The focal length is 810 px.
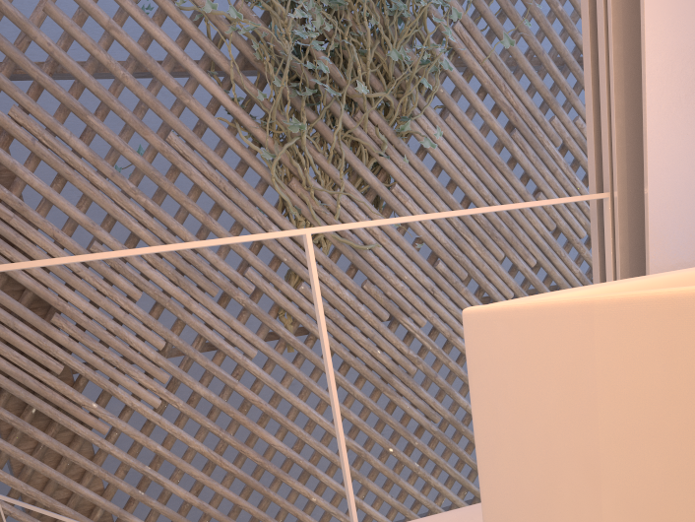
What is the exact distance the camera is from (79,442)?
8.45ft

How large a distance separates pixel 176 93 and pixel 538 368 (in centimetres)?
208

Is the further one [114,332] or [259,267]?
[259,267]

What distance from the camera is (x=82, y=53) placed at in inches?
164

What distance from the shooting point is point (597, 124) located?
5.35 ft

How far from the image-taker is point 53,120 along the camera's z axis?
263 centimetres

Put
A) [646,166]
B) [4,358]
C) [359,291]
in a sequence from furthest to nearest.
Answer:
[359,291] → [4,358] → [646,166]

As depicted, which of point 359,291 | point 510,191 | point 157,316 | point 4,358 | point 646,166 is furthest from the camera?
point 510,191

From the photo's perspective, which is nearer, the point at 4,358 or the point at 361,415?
the point at 4,358

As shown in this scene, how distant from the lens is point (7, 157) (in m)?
2.56

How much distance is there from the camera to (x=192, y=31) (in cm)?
284

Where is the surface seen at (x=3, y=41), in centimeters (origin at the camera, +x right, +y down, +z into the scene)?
(-89, -51, 260)

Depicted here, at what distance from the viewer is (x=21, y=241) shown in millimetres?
2539

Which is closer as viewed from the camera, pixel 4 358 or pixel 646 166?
pixel 646 166

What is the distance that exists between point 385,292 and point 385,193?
31 cm

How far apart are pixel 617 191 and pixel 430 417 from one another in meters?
1.67

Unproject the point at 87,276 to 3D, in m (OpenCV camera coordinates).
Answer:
(-0.76, 0.05, 2.61)

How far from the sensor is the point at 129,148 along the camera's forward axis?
272 centimetres

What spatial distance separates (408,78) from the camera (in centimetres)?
318

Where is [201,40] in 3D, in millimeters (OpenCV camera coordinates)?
(-413, -571, 2853)

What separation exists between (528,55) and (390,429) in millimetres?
1901

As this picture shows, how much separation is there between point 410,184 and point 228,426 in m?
1.03

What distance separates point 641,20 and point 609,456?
0.91 m
